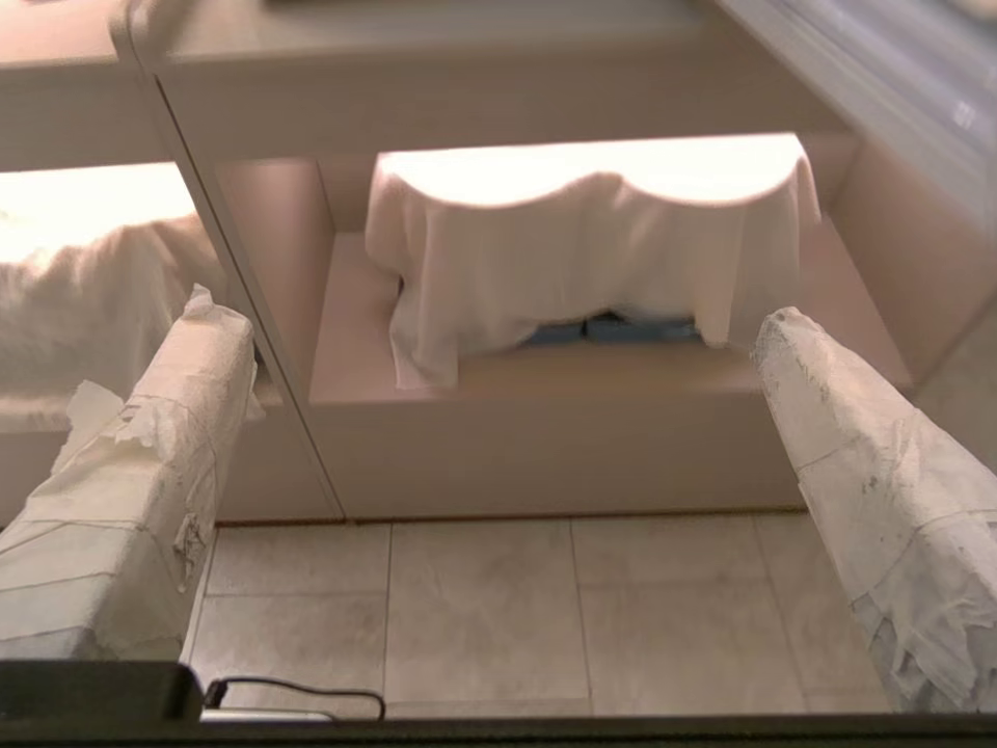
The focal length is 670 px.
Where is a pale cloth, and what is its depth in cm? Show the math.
Position in the image: (534, 235)
Edge pixels: (390, 271), (797, 249)
Apparent span = sqrt((797 - 390)**2 + (271 - 249)**2) = 408 px
True span ~ 53.0 cm
Distance = focal length * true span / apparent span = 670 * 53.0 / 408 = 87.0 cm
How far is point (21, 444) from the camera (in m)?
0.99
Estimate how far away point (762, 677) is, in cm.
108.3
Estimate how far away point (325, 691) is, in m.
1.11
